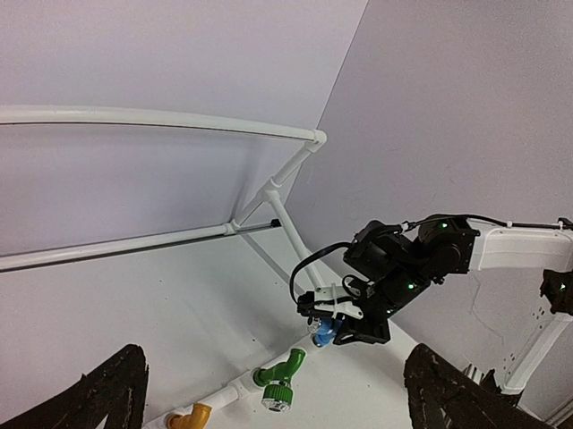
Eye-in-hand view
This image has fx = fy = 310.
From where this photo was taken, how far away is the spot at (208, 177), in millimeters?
About 728 mm.

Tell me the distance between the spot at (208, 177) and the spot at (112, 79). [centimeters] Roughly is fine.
About 34 cm.

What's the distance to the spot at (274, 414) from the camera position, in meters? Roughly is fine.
About 0.41 m.

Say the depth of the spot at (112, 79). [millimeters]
About 451 mm.

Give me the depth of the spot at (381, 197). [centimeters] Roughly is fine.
About 78 cm.

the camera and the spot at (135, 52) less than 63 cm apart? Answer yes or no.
Yes.

